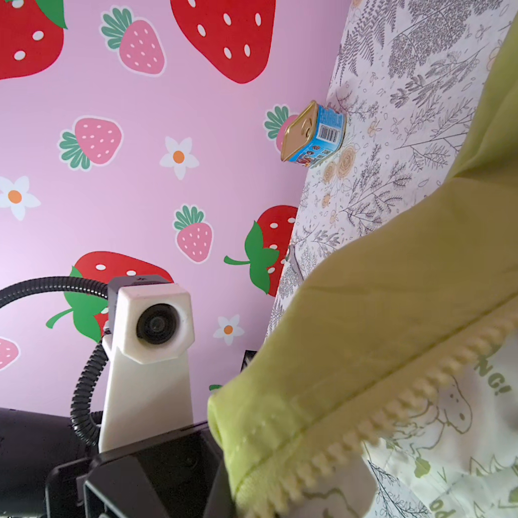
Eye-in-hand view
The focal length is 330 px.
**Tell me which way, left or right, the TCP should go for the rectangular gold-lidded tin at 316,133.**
right

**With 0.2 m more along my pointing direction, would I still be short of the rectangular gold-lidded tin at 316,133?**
Yes.

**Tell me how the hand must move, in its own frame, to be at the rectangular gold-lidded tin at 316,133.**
0.104 m right; 0.064 m up; 0.427 m forward.

